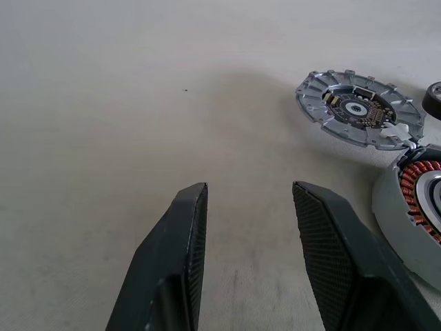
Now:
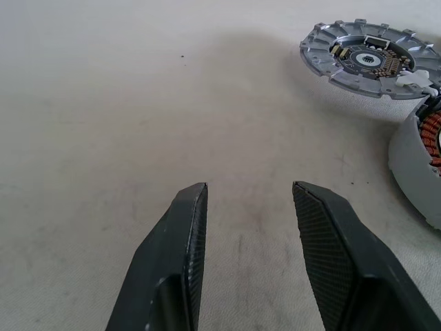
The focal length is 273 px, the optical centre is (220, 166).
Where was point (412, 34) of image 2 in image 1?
[394, 89]
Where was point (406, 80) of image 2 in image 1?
[389, 132]
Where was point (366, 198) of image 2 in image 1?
hidden
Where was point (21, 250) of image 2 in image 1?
[25, 276]
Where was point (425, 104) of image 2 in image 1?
[405, 155]
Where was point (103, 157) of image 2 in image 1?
[108, 186]
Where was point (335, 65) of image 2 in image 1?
[327, 112]
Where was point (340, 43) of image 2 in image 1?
[332, 91]
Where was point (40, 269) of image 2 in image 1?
[42, 296]
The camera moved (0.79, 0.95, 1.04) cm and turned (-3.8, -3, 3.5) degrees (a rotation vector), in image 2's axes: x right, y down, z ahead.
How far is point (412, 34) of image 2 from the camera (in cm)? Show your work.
Same point in image 1: (394, 89)
Lens distortion: small
Without the rotation = (394, 89) rotated by (3.8, 3, -3.5) degrees = (413, 54)
Shift in y = 54 - 34 = 20 px
Pixels from centre = 54 - 166 = -112 px
Depth = (focal length * move down - pixels from centre * move ahead) / shift = (273 * 0.95 - (-112) * 1.04) / 20 = (259.35 - (-116.48)) / 20 = 375.83 / 20 = 18.8 cm
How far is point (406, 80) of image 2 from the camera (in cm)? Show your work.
Same point in image 1: (389, 132)
Lens distortion: too large to triangulate
Depth: about 15.0 cm
